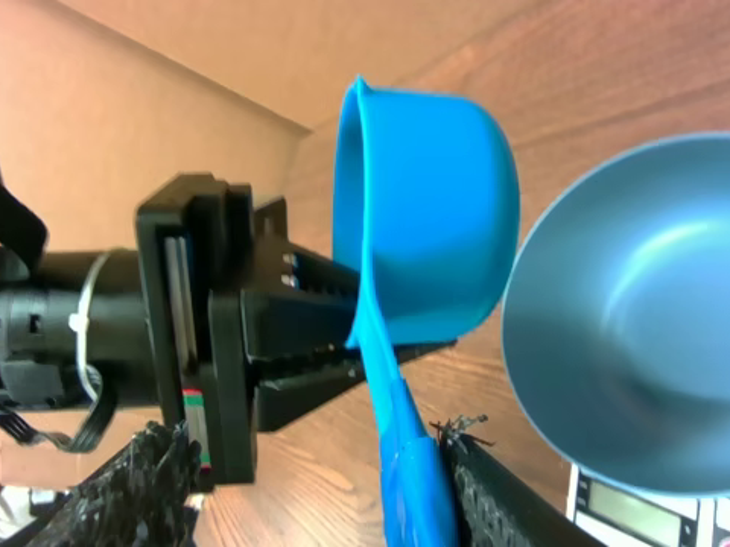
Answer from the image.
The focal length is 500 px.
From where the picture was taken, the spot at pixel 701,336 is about 28.0 cm away.
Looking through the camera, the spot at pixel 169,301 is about 13.7 cm away.
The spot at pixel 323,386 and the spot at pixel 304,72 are 67.1 cm apart.
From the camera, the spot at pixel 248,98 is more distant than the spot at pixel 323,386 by 70.0 cm.
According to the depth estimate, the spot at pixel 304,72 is 73.0 cm from the camera.
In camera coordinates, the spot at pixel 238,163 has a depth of 92.4 cm.
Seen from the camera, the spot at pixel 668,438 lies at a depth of 26.9 cm.
